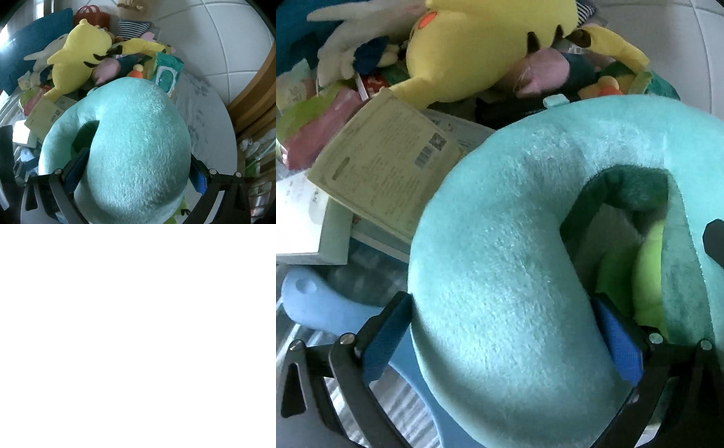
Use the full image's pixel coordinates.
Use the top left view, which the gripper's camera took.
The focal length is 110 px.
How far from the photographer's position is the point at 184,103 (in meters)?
0.375

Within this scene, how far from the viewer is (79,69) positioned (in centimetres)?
22.7

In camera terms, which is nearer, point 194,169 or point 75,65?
point 194,169

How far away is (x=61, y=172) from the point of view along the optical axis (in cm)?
6.1

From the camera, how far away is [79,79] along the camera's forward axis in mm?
256

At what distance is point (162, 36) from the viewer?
0.444m

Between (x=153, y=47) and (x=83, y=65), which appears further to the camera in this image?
(x=153, y=47)

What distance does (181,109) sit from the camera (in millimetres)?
355

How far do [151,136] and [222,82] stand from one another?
0.697 m

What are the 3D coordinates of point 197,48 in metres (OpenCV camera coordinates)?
(0.328, -0.370, 0.411)

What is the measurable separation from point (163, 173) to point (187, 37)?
0.613 metres

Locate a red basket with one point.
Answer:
[91, 15]

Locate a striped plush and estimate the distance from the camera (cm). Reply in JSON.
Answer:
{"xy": [133, 25], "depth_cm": 34.0}

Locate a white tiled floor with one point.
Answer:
[232,43]

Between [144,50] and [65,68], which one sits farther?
[144,50]

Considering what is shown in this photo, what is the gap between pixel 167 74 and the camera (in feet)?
0.920

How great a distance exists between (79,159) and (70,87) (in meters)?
0.248

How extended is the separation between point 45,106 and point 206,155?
0.507m

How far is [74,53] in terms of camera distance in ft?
0.603

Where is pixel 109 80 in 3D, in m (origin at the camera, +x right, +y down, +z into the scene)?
(-0.084, -0.116, 0.317)
